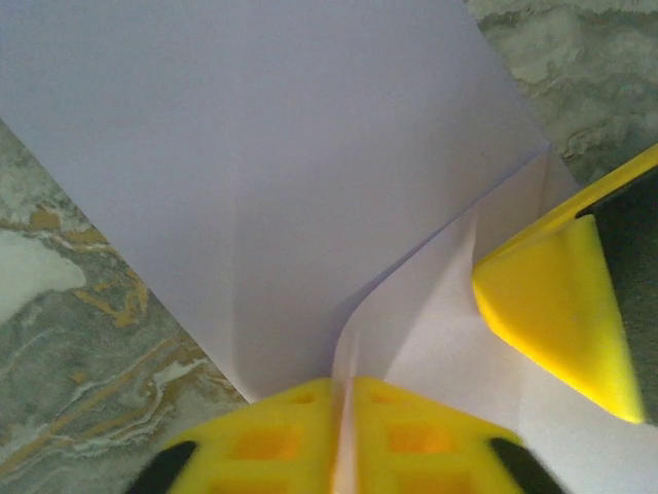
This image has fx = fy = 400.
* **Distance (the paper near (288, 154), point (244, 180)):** 0.011m
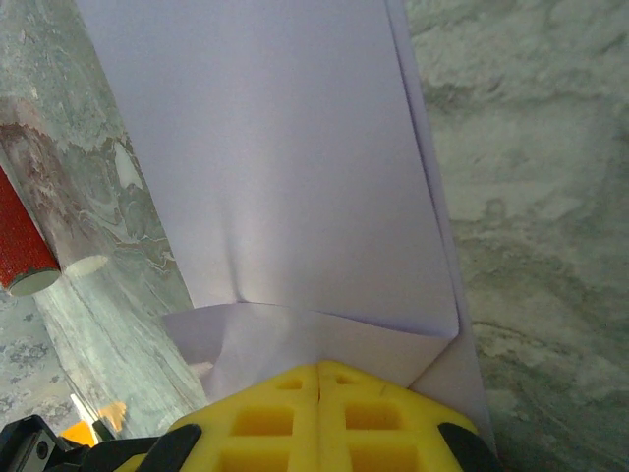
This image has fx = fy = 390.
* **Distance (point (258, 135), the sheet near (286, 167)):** 0.010m
